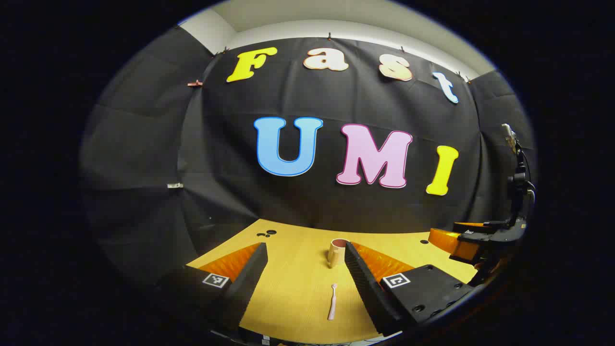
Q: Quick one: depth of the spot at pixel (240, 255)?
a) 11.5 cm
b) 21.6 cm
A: a
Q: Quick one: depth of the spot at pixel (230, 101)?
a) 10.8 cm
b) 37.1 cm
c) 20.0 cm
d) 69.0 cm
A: d
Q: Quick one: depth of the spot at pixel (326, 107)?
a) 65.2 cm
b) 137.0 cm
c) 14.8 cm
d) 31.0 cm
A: a
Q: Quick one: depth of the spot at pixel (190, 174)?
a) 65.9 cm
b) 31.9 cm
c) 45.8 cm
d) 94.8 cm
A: a
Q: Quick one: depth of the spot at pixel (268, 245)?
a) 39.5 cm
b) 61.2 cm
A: b
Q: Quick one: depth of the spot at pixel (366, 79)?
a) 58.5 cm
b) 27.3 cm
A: a
